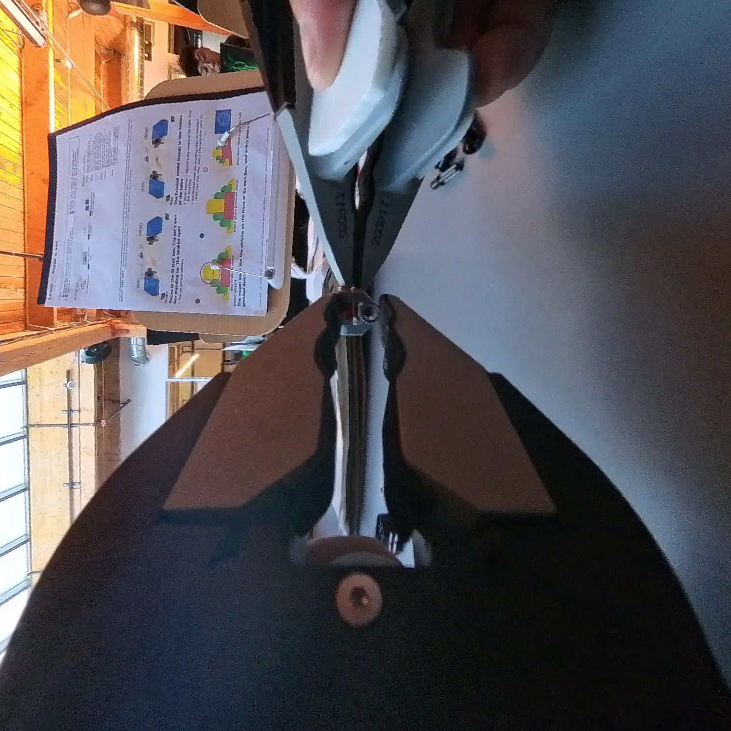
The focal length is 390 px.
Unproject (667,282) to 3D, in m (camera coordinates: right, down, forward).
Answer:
(0.070, -0.020, 0.089)

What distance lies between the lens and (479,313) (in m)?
0.163

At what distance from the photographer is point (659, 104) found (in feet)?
0.288

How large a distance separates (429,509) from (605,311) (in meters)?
0.075

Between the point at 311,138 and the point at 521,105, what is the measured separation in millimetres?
79

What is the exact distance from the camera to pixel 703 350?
8.2 centimetres

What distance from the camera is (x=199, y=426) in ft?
0.264

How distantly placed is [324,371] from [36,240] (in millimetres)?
6178

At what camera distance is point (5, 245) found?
13.615 ft

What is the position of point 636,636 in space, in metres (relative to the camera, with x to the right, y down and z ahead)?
(0.035, 0.034, 0.054)

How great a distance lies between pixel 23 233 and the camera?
448.8cm

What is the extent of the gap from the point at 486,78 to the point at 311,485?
0.384 ft

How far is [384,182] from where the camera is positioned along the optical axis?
0.131m

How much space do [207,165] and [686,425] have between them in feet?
1.835

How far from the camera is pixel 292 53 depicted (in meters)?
0.115

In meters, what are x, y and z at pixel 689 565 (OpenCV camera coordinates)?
(0.069, 0.042, 0.088)

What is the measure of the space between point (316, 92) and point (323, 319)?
0.244ft

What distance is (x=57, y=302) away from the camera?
613mm
